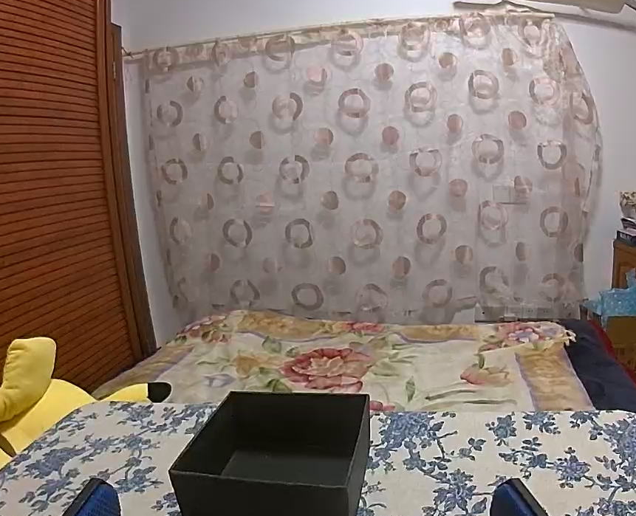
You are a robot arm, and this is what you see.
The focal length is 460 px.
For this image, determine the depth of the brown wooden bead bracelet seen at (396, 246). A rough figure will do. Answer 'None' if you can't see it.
None
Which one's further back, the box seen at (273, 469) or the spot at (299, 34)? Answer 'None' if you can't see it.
The spot at (299, 34) lies farther out.
